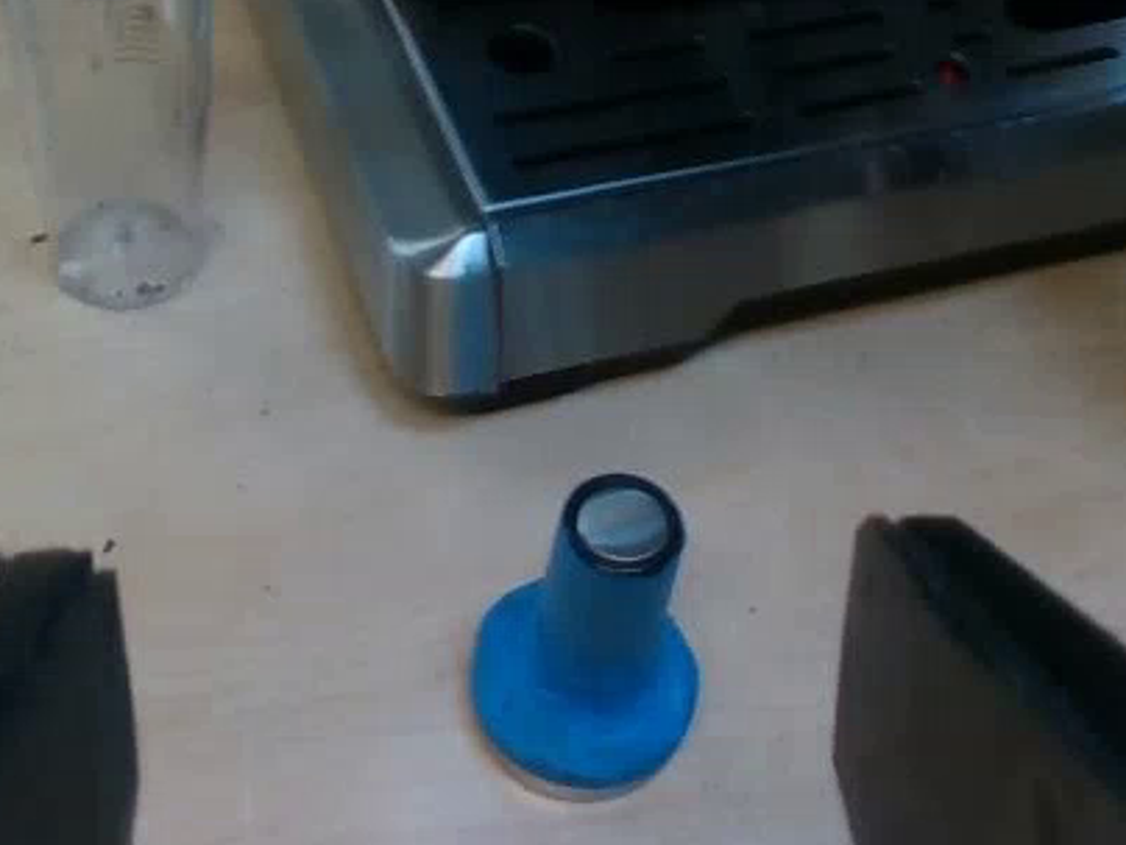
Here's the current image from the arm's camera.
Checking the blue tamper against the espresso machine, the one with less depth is the blue tamper.
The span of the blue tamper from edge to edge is 4.6 cm.
